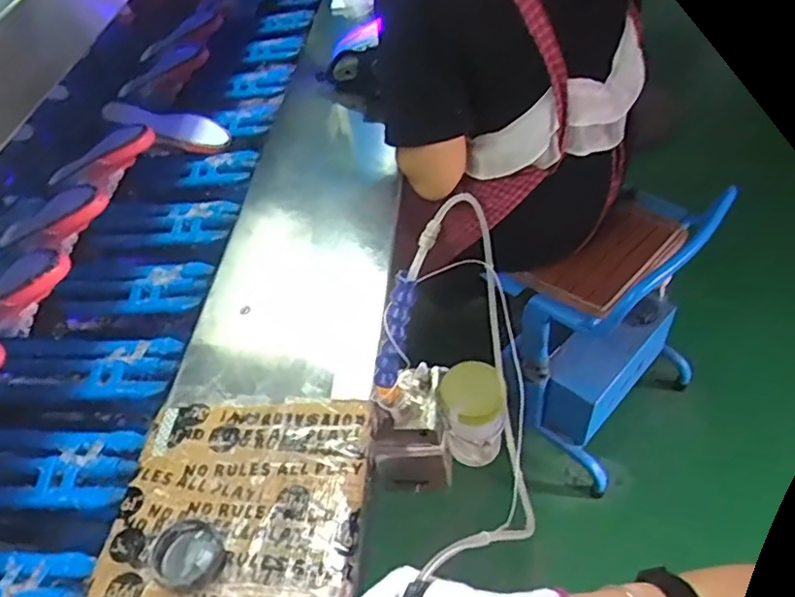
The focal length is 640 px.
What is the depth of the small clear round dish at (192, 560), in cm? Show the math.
Opposite edges: (150, 556), (225, 556)
Actual size ≈ 6.9 cm
Size in the image = 225 − 150 = 75 px
Depth = focal length × actual size ÷ size in the image = 640 × 6.9 ÷ 75 = 58.9 cm
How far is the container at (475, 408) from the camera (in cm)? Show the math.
Opposite edges: (464, 361), (485, 466)
Actual size ≈ 12.3 cm
Size in the image = √((485 − 464)² + (466 − 361)²) = 107 px
Depth = focal length × actual size ÷ size in the image = 640 × 12.3 ÷ 107 = 73.6 cm
